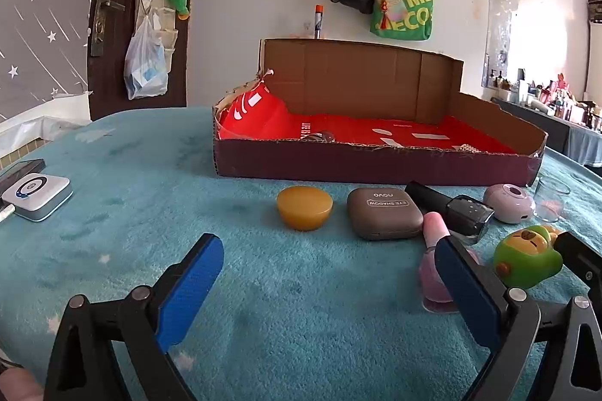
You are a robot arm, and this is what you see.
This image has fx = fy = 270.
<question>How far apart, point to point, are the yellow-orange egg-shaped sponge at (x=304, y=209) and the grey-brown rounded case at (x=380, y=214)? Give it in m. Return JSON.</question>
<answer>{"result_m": 0.049}</answer>
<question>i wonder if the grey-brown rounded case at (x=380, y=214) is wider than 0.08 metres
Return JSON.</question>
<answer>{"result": false}</answer>
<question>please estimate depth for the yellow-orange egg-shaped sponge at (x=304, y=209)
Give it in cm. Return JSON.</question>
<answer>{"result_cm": 16.6}</answer>
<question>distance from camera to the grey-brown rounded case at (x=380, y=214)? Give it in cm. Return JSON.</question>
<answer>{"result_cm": 16.5}</answer>
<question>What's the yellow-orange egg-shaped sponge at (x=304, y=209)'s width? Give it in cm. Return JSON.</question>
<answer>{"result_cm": 3.5}</answer>
